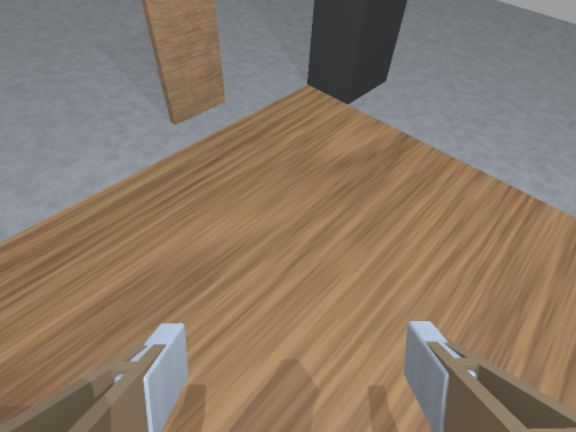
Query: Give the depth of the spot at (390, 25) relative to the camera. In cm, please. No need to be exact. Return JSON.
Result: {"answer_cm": 200}
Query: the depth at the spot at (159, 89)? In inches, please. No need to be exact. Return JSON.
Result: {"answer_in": 83}
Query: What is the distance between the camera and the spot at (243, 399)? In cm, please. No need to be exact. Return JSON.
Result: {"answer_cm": 15}
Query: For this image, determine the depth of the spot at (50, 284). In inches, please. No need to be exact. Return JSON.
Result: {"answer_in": 7}
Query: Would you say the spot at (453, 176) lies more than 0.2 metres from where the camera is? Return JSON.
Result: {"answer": true}
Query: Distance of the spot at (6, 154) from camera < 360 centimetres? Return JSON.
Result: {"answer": true}
